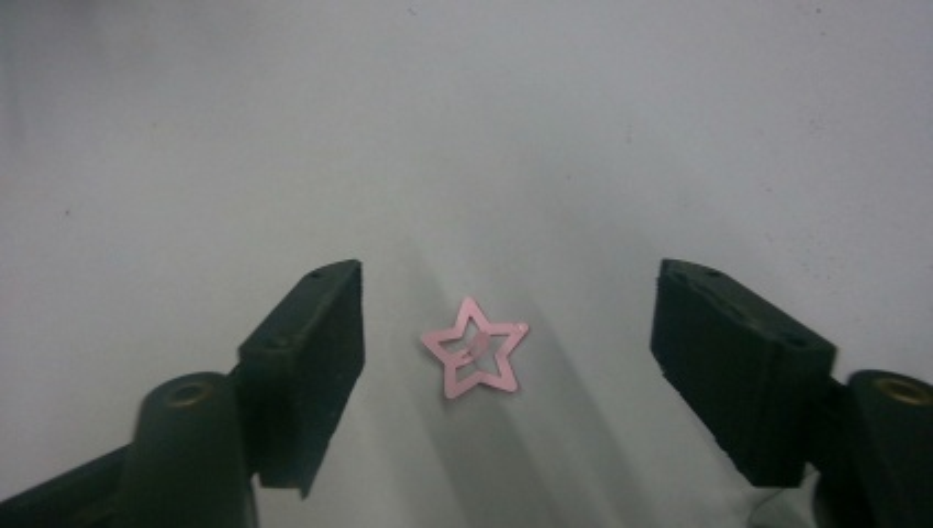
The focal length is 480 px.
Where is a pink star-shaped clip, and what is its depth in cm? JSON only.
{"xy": [460, 357], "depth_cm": 13.5}
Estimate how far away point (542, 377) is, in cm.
13.2
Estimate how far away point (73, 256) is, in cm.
15.4
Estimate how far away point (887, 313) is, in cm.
13.4
